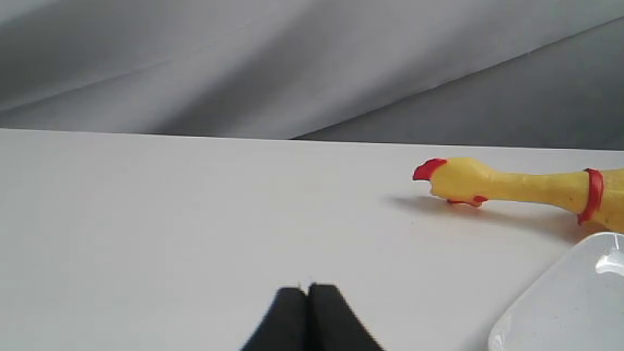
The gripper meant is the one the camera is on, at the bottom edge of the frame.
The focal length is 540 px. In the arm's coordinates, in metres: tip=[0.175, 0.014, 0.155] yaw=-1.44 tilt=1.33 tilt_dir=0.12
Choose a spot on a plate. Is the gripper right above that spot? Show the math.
Plate: at (573, 342)
Going straight down, the gripper lands: below the picture
Gap right in the picture: about 0.198 m
Gap up in the picture: about 0.180 m
Picture right, in the arm's axes = (cos(yaw), sin(yaw)) = (cos(-1.44), sin(-1.44)) = (0.130, -0.991)
Picture up, in the arm's axes = (-sin(yaw), cos(yaw)) = (0.991, 0.130)
Move = gap right * picture right + gap up * picture up = 0.198 * (0.130, -0.991) + 0.180 * (0.991, 0.130) = (0.204, -0.173) m
Goal = tip + move = (0.175, 0.014) + (0.204, -0.173) = (0.379, -0.159) m
Length of the move = sqrt(0.204^2 + (-0.173)^2) = 0.267 m
Lined up (within 0.02 m)? 0.267 >= 0.02, so no
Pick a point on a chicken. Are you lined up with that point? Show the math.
Chicken: at (614, 199)
Going straight down, the gripper lands: below the picture
Gap right in the picture: about 0.279 m
Gap up in the picture: about 0.314 m
Picture right, in the arm's axes = (cos(yaw), sin(yaw)) = (cos(-1.44), sin(-1.44)) = (0.130, -0.991)
Picture up, in the arm's axes = (-sin(yaw), cos(yaw)) = (0.991, 0.130)
Move = gap right * picture right + gap up * picture up = 0.279 * (0.130, -0.991) + 0.314 * (0.991, 0.130) = (0.347, -0.236) m
Goal = tip + move = (0.175, 0.014) + (0.347, -0.236) = (0.522, -0.222) m
Length of the move = sqrt(0.347^2 + (-0.236)^2) = 0.420 m
Lined up (within 0.02 m)? 0.420 >= 0.02, so no
